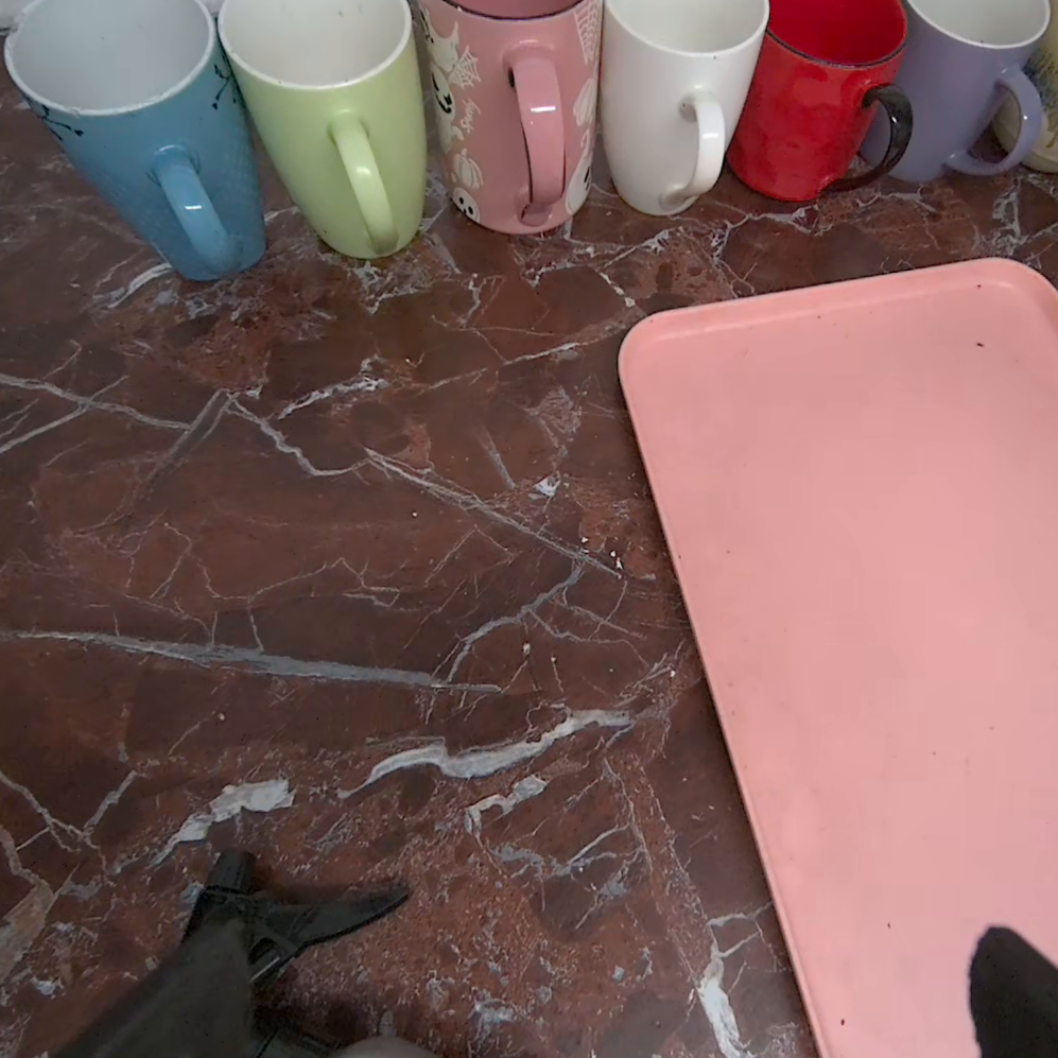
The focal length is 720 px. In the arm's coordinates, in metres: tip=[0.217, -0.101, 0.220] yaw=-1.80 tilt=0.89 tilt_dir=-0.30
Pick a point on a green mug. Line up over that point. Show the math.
Green mug: at (313, 22)
Spot straight below the gripper: (562, 932)
Gap right in the picture ≈ -0.132 m
Gap up in the picture ≈ 0.376 m
Picture right, in the arm's axes = (cos(yaw), sin(yaw)) = (cos(-1.80), sin(-1.80)) = (-0.227, -0.974)
Picture up, in the arm's axes = (-sin(yaw), cos(yaw)) = (0.974, -0.227)
Move = gap right × picture right + gap up × picture up = -0.132 × (-0.227, -0.974) + 0.376 × (0.974, -0.227) = (0.396, 0.043) m
Goal = tip + move = (0.217, -0.101) + (0.396, 0.043) = (0.613, -0.058) m
Length of the move = √(0.396² + 0.043²) = 0.398 m
Already lined up (within 0.02 m)? 0.398 ≥ 0.02, so no
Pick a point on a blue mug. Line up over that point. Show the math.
Blue mug: at (115, 62)
Spot straight below the gripper: (562, 932)
Gap right in the picture ≈ -0.216 m
Gap up in the picture ≈ 0.343 m
Picture right, in the arm's axes = (cos(yaw), sin(yaw)) = (cos(-1.80), sin(-1.80)) = (-0.227, -0.974)
Picture up, in the arm's axes = (-sin(yaw), cos(yaw)) = (0.974, -0.227)
Move = gap right × picture right + gap up × picture up = -0.216 × (-0.227, -0.974) + 0.343 × (0.974, -0.227) = (0.383, 0.133) m
Goal = tip + move = (0.217, -0.101) + (0.383, 0.133) = (0.600, 0.032) m
Length of the move = √(0.383² + 0.133²) = 0.405 m
Already lined up (within 0.02 m)? 0.405 ≥ 0.02, so no
